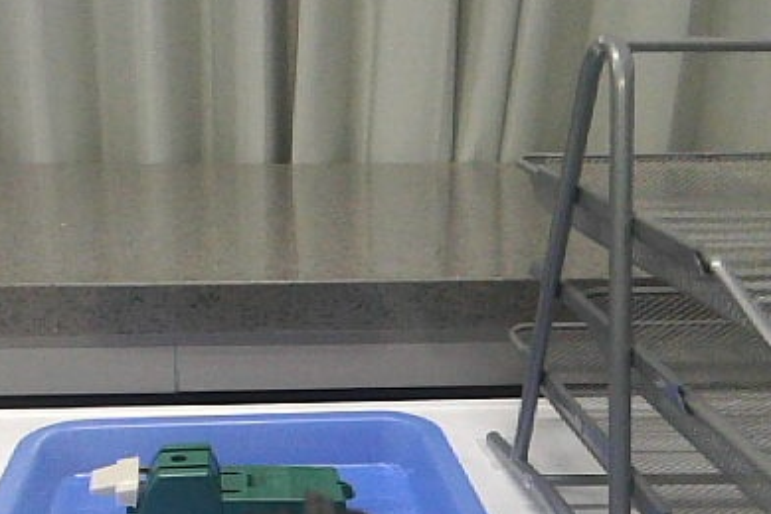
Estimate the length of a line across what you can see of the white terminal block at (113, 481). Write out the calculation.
True size ≈ 2.8 cm
Opposite edges: (89, 481), (139, 481)
Apparent size = 139 − 89 = 50 px
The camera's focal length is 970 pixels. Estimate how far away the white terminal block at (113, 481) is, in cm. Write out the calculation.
Depth = focal length × true size ÷ apparent size = 970 × 2.8 ÷ 50 = 54.3 cm
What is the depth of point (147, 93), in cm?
127.3
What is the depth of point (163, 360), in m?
0.72
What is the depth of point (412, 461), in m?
0.61
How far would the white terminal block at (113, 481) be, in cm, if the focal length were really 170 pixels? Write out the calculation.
Depth = focal length × true size ÷ apparent size = 170 × 2.8 ÷ 50 = 9.5 cm
